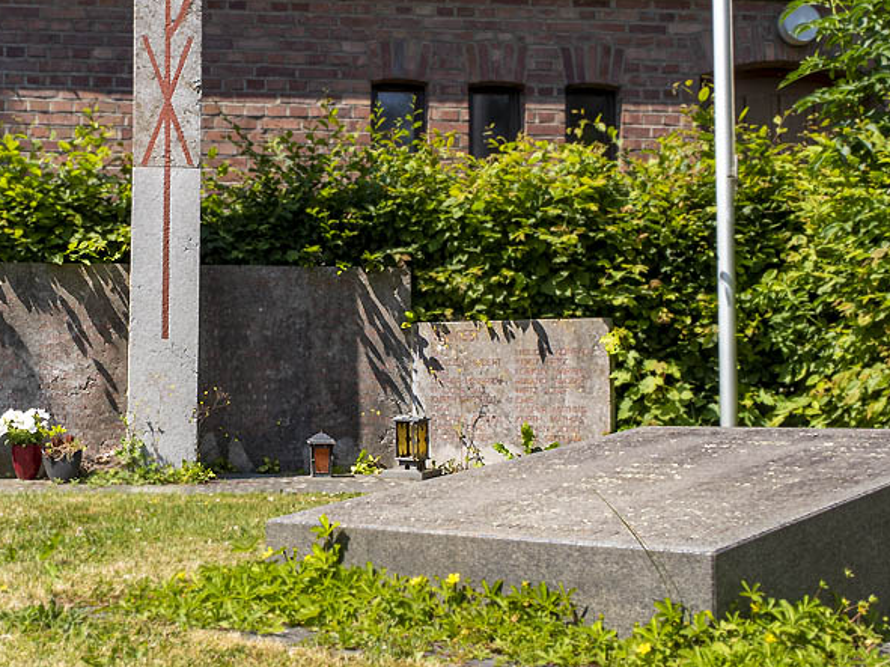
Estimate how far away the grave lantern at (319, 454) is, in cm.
831.2
